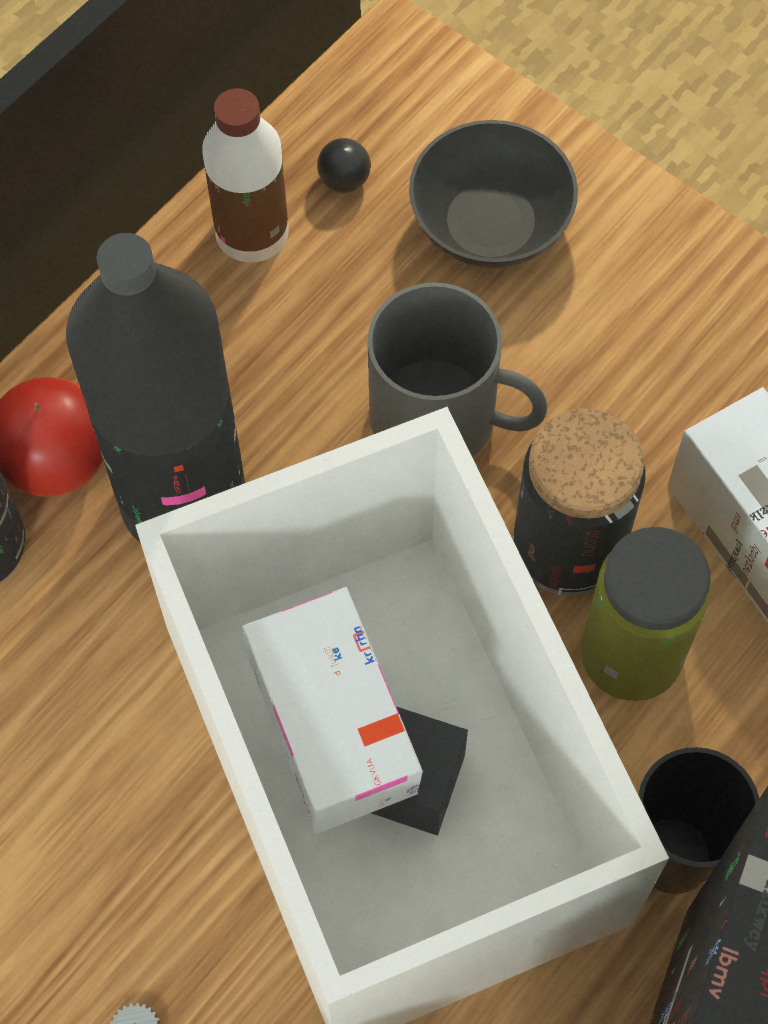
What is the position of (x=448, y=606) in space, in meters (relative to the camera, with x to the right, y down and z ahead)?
(0.043, 0.063, 1.266)

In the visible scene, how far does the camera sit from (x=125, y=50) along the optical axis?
1.31 metres

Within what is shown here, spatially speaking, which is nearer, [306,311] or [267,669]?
[267,669]

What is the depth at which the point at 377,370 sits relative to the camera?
122.4 centimetres

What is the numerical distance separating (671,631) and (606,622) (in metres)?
0.04

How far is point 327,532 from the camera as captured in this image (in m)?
1.20

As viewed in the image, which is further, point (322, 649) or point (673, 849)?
point (673, 849)

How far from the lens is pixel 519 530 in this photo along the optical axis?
4.049 feet

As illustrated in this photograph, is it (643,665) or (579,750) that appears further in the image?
(643,665)

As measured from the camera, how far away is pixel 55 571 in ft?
4.20

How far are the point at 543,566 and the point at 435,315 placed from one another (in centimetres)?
19.0

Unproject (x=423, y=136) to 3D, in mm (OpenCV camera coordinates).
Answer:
(30, -284, 1426)

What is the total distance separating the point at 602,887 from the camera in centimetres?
102.1

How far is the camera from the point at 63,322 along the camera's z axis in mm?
1361

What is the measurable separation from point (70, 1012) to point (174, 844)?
0.12 meters

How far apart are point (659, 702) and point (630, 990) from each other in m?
0.19

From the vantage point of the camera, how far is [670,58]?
229.5 centimetres
